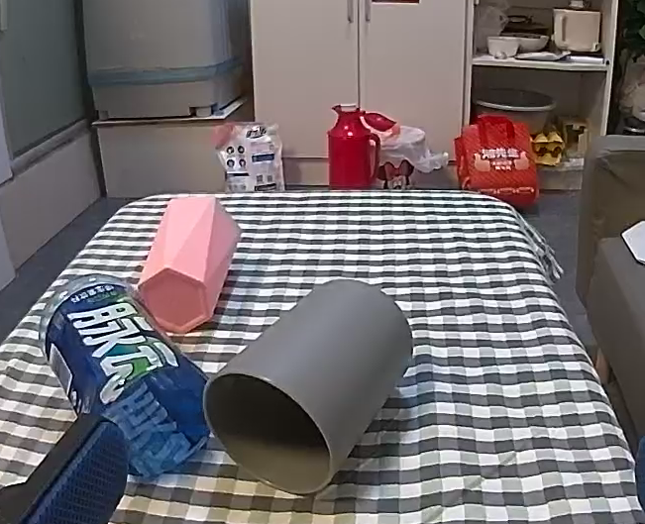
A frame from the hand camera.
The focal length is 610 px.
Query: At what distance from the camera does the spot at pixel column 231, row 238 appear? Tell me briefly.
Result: Roughly 1.5 ft from the viewpoint.
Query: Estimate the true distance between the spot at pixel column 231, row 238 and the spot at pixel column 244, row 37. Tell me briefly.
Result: Around 5.8 ft.
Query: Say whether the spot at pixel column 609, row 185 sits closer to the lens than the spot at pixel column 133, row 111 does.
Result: Yes
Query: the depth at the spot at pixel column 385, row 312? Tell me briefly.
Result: Looks like 1.0 ft.
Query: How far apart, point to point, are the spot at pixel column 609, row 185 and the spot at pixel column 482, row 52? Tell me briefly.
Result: roughly 3.6 ft
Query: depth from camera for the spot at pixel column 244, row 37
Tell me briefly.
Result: Close to 6.7 ft.
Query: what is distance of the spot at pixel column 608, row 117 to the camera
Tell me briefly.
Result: Somewhere near 6.6 ft.
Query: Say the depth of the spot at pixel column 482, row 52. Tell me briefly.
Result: 6.3 ft from the camera.
